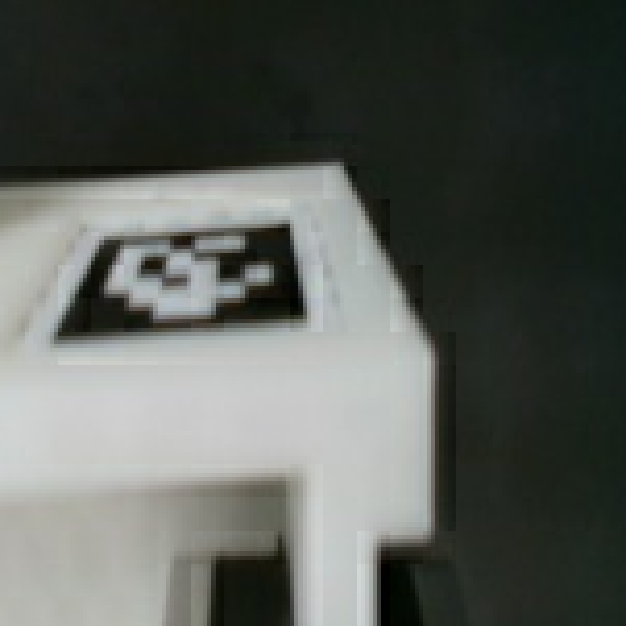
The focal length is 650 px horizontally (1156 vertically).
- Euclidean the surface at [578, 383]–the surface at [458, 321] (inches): 1
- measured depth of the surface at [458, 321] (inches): 6
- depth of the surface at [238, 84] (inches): 5
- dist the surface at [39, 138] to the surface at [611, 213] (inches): 5
